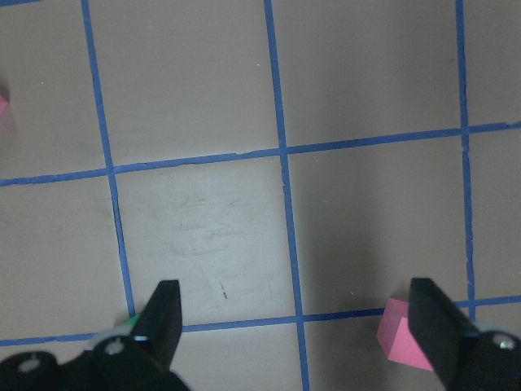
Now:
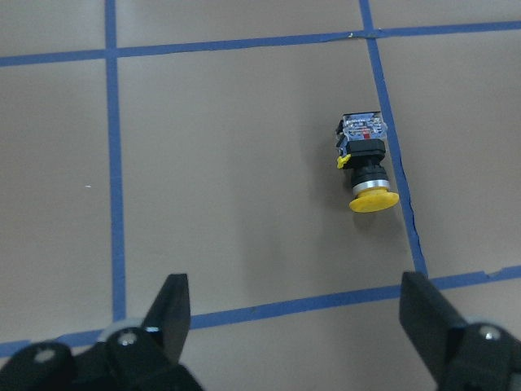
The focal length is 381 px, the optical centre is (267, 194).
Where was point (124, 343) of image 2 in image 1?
on the gripper
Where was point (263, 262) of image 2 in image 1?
[363, 114]
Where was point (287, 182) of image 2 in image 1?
[382, 60]
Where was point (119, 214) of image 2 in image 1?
[275, 82]
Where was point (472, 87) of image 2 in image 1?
out of view
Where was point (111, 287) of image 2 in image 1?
[274, 127]
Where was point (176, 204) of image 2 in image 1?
[310, 76]
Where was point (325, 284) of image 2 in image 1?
[401, 128]
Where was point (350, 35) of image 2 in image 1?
out of view
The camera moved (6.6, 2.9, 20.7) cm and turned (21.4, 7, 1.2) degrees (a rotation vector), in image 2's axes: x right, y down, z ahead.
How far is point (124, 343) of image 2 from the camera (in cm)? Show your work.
Same point in image 1: it moves with the camera, so can't triangulate
Depth ≈ 10.0 cm
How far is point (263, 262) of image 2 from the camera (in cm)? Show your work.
Same point in image 1: (363, 114)
Lens distortion: small
Corrected for the turn = (363, 114) rotated by (-21.4, -7, -1.2) degrees = (314, 257)
Disparity in x = 314 - 263 = 51 px
Pixels from centre = 314 - 267 = 47 px
Depth = (focal length × move right - pixels from centre × move ahead) / disparity = (381 × 6.6 - 47 × 20.7) / 51 = (2514.6 - 972.9) / 51 = 1541.7 / 51 = 30.2 cm
